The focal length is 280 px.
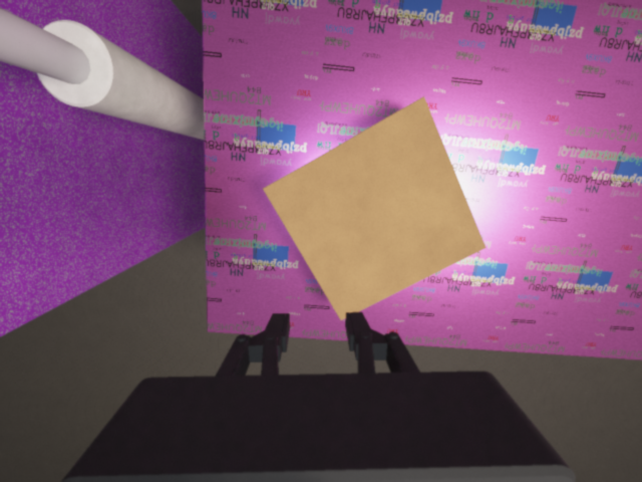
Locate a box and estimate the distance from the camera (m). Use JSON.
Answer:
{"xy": [378, 211], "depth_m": 0.335}

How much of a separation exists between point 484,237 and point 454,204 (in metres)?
0.11

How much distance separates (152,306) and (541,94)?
1520mm

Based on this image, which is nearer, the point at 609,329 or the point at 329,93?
the point at 329,93

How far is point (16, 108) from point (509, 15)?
0.67 meters

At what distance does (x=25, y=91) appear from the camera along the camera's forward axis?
409 millimetres

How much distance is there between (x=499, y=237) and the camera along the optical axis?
0.41 metres

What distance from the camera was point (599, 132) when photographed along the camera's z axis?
37.5cm

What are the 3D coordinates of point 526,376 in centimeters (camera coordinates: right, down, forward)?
(106.6, 70.1, 145.8)

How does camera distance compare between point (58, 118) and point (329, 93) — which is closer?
point (329, 93)

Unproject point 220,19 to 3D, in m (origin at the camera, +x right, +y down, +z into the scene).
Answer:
(-0.120, -0.263, 0.334)

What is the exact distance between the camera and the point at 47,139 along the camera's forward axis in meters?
0.45

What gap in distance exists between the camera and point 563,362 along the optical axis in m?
1.44

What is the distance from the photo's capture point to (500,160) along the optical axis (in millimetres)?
381

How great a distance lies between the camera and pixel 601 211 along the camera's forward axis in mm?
402

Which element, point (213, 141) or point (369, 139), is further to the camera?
point (213, 141)

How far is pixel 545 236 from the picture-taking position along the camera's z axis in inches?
16.12

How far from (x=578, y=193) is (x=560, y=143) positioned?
0.08 metres
